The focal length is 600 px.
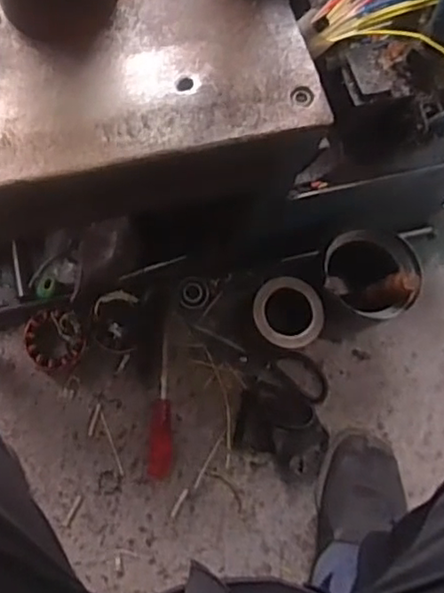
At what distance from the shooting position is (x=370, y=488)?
33.78 inches

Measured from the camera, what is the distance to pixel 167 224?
2.887 ft

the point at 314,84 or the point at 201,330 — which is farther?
the point at 201,330

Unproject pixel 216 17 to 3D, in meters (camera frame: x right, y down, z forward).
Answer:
(-0.004, -0.264, 0.540)

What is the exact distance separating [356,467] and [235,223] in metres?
0.352

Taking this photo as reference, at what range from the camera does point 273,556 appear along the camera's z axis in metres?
0.880

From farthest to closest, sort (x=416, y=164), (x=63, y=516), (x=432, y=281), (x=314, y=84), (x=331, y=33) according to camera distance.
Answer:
(x=432, y=281) > (x=63, y=516) > (x=416, y=164) > (x=331, y=33) > (x=314, y=84)

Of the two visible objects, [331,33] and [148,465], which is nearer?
[331,33]

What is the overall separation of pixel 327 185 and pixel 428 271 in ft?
1.154

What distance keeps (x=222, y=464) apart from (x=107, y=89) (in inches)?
22.13

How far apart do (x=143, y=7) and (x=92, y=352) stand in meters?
0.509

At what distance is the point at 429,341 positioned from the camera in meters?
0.985

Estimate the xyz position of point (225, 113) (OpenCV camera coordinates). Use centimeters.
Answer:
(0.2, -16.2, 51.7)

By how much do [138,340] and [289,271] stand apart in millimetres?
252

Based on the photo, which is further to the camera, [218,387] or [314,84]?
[218,387]

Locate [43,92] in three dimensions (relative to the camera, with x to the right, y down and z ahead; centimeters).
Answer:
(-15.7, -18.1, 49.7)

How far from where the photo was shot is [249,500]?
88.8cm

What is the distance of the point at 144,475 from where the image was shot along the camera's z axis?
86.7 cm

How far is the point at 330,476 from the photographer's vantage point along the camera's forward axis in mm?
879

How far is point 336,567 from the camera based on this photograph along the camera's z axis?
0.792 meters

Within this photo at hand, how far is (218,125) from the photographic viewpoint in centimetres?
51.4

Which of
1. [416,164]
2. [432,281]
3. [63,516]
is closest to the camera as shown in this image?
[416,164]

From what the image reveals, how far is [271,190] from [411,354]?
31.2 centimetres
